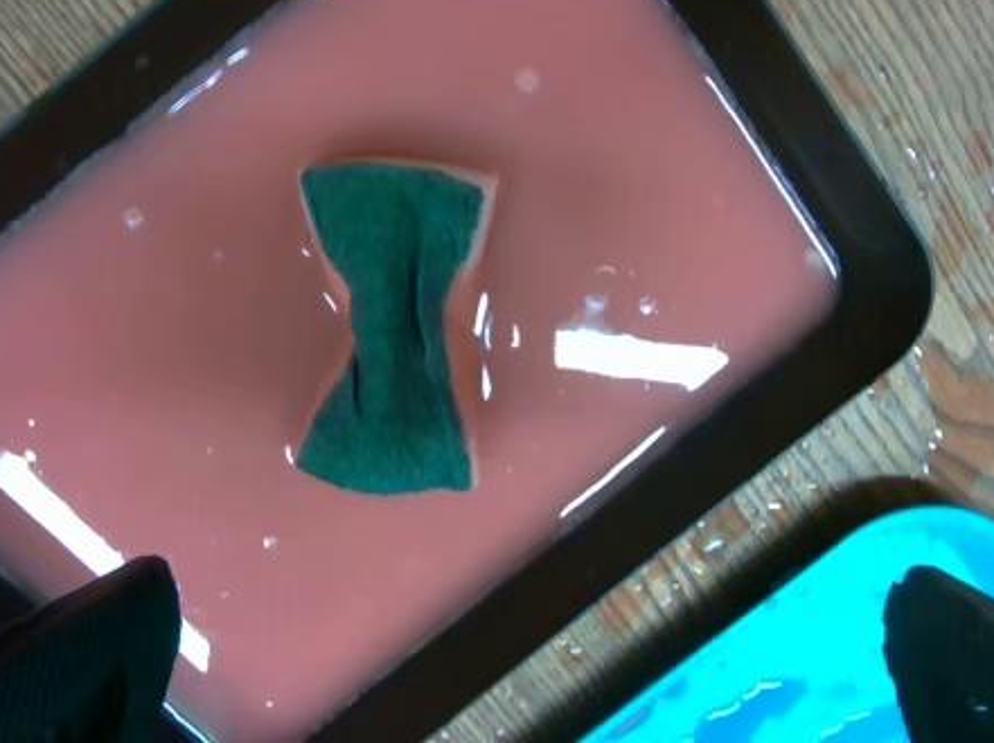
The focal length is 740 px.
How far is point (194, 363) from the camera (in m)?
0.21
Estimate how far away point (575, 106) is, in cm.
21.3
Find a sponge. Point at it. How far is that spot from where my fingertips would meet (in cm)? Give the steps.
Where the fingertips would meet: at (526, 599), depth ≈ 9.5 cm
Sponge: at (393, 212), depth ≈ 18.6 cm
Ahead = object depth - fingertip depth = 18.6 - 9.5 = 9.1 cm
Right of the fingertips ≈ -3.5 cm
Down from the fingertips ≈ -6.6 cm
Distance = √(ahead² + right² + down²) = √(9.1² + (-3.5)² + (-6.6)²) = 11.8 cm
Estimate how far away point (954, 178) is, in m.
0.24
